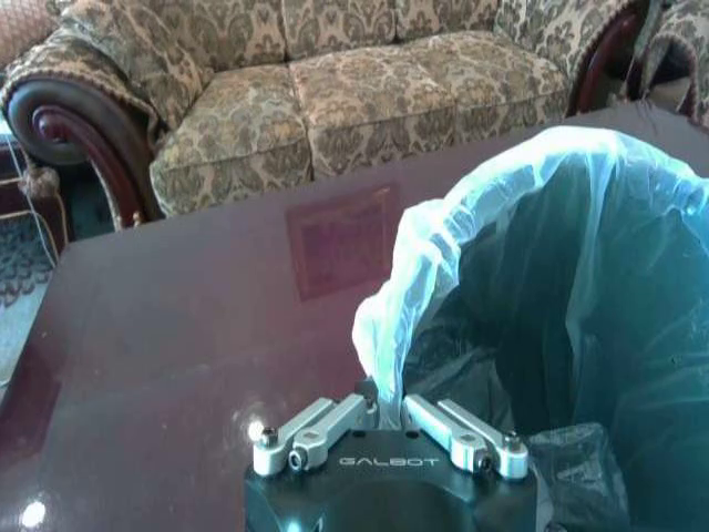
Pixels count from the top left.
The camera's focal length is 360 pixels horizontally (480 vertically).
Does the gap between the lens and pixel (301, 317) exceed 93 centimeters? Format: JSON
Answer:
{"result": false}
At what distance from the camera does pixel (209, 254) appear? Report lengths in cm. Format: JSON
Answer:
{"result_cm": 76.7}
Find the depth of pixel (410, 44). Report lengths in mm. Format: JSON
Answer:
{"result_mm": 1690}
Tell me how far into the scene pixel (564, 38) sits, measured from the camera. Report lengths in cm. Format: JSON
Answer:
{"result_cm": 145.8}
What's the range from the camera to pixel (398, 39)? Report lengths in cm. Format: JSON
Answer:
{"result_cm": 172.6}
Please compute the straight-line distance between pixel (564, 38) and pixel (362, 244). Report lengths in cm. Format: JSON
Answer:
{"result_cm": 127.0}
